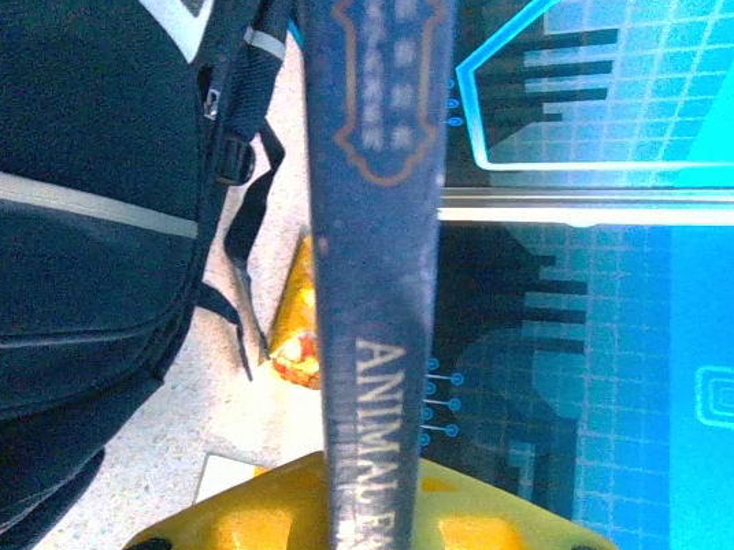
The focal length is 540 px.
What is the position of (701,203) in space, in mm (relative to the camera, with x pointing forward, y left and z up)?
(730, -458, 98)

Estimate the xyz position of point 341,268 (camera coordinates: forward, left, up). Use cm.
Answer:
(4.3, 0.2, 0.0)

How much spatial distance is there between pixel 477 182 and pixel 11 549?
0.73 meters

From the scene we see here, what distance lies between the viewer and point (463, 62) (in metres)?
0.57

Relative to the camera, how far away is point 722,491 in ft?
2.08

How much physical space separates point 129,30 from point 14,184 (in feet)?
0.30

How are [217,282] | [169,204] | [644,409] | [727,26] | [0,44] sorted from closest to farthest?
[0,44]
[169,204]
[217,282]
[727,26]
[644,409]

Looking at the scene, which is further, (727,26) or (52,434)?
(727,26)

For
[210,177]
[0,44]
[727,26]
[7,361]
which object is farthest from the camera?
[727,26]

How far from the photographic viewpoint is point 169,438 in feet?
1.21

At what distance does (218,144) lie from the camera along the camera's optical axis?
1.124ft

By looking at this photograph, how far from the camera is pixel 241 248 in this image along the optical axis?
1.414 feet

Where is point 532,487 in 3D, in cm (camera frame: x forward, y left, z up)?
(70.1, -22.0, -28.4)

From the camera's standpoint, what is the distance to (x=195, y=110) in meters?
0.30

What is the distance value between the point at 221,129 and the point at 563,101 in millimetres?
422

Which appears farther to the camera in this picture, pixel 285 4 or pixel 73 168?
pixel 285 4

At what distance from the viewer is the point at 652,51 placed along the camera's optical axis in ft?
1.69

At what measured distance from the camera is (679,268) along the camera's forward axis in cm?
73.4

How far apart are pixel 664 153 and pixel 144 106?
639 mm

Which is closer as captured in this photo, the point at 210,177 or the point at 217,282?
the point at 210,177

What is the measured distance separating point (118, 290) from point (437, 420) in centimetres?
60.2

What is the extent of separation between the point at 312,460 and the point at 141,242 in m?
0.20

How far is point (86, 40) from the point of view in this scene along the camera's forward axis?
0.21 metres
